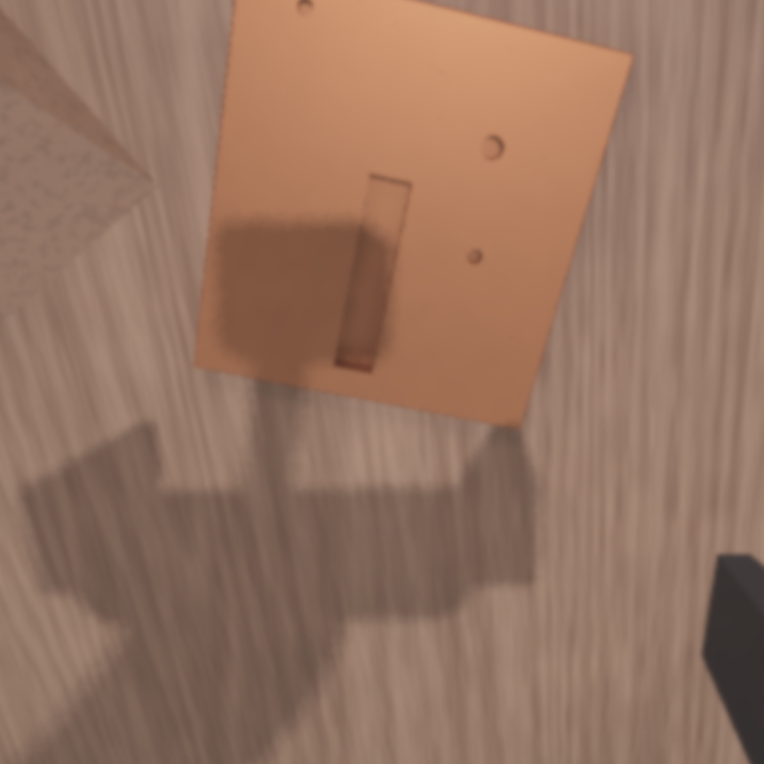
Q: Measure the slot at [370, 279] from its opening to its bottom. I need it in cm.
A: 0.7
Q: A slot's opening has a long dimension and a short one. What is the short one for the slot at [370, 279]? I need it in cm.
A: 1.2
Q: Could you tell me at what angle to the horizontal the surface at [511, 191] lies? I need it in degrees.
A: 0
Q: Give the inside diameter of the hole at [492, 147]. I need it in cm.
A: 0.6
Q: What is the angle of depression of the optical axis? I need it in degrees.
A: 67
